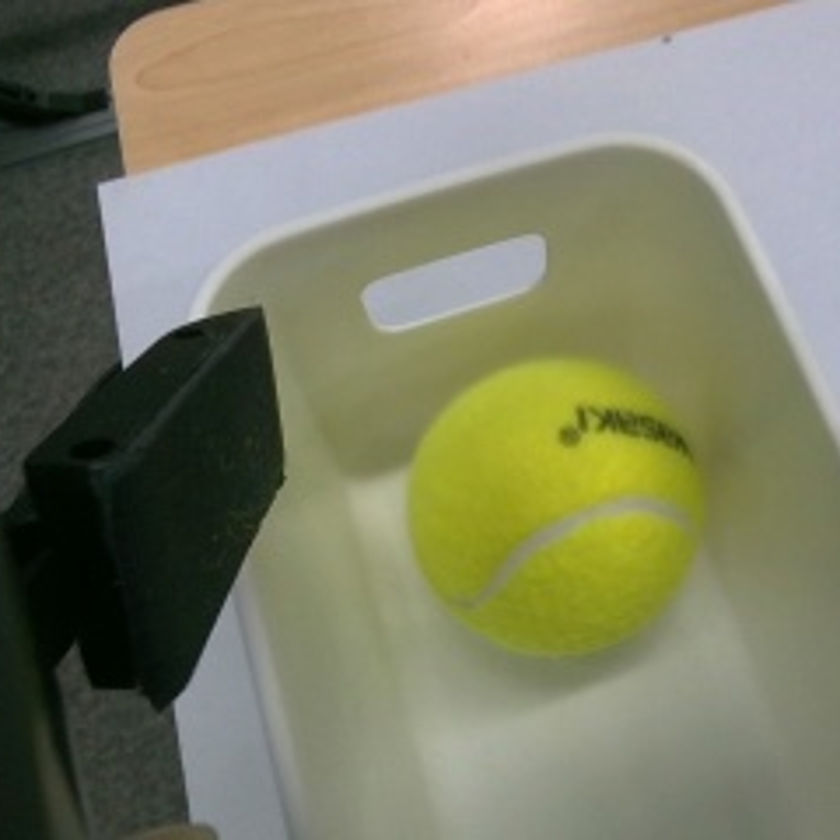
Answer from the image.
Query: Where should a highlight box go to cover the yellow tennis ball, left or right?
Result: Right.
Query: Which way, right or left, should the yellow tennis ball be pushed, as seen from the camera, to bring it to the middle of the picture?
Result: Left.
